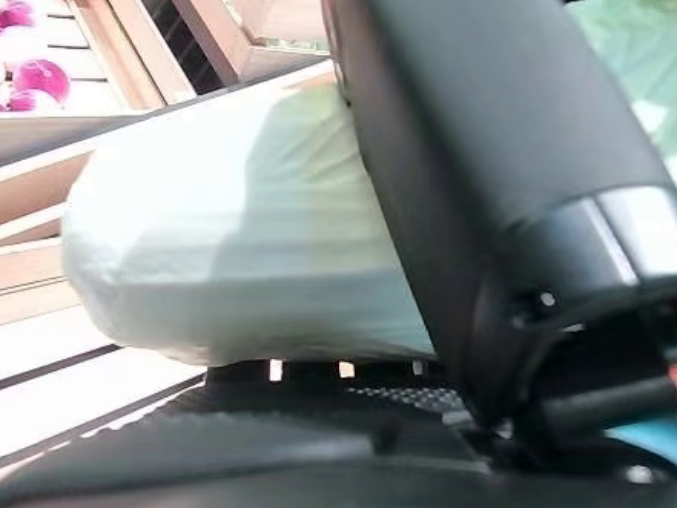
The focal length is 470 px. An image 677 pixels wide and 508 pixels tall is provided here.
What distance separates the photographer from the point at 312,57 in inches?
23.99

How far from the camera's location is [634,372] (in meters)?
0.055

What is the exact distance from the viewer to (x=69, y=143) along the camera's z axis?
1.674 ft

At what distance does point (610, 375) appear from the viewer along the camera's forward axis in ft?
0.181
